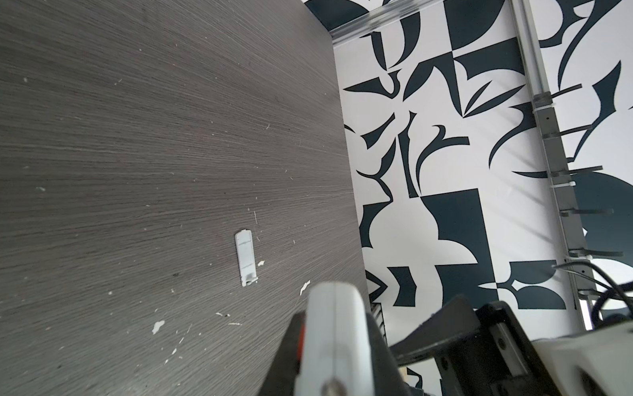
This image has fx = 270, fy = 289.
How far is point <624, 126> from where the picture was taken? Answer in a sentence. -> The distance between the camera and point <624, 126> comes out to 48.9 centimetres.
How far is point <26, 279> from where the picture was taken? Answer in a sentence. -> The distance between the camera and point <26, 279> comes out to 18.1 centimetres.
How far is point <122, 277> from where the picture was taken? Answer in a sentence. -> The distance between the camera and point <122, 277> comes out to 22.7 centimetres.
How far is point <131, 244> from where the picture was taken? Answer in a sentence. -> The distance between the camera and point <131, 244> comes out to 23.5 centimetres.
How far is point <17, 252> from where the picture was taken? Answer in a sentence. -> The distance between the camera and point <17, 252> comes out to 17.9 centimetres.
How far is point <276, 325> from where the picture was taken? Answer in a sentence. -> The distance between the camera and point <276, 325> comes out to 37.9 centimetres.
Find the depth of point <519, 238>. Answer in a sentence. -> The image puts point <519, 238> at a depth of 58.3 centimetres.
How far off is point <131, 244> from point <17, 252>? Tell me briefly. -> Straight-line distance, point <17, 252> to point <131, 244>: 6.4 centimetres.
